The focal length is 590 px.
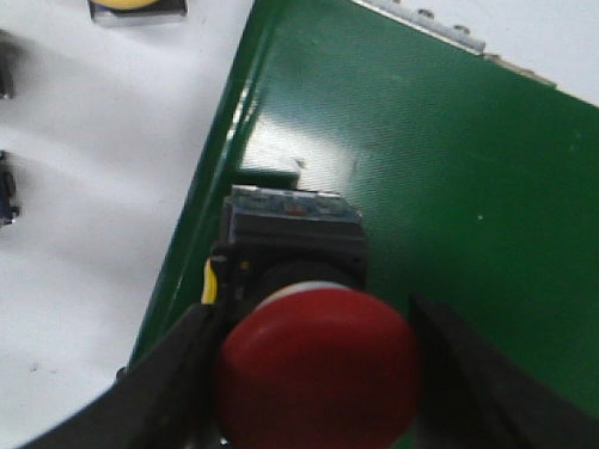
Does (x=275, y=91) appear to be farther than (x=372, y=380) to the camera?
Yes

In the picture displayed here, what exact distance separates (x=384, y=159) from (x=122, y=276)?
13.3 cm

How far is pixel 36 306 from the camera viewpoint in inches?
10.38

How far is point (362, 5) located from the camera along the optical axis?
0.196 m

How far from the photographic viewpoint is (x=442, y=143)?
210 millimetres

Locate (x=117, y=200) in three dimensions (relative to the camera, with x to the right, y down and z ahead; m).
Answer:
(-0.079, -0.011, 0.261)

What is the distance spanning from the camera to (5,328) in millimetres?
264

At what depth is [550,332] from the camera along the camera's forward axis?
232 mm

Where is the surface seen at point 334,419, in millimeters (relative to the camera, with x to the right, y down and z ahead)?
(6, 34, 102)

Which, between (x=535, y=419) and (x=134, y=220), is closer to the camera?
(x=535, y=419)

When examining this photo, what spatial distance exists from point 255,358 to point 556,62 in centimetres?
25.0

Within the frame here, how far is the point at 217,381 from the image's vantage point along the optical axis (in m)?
0.100

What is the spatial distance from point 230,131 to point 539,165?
0.377ft

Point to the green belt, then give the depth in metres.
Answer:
(470, 210), 0.217 metres

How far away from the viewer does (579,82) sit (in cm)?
29.0

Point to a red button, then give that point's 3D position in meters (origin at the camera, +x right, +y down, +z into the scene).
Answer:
(317, 393), at (0.003, 0.029, 0.101)

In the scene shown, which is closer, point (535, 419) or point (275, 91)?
point (535, 419)

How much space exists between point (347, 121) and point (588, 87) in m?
0.159

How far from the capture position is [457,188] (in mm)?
214
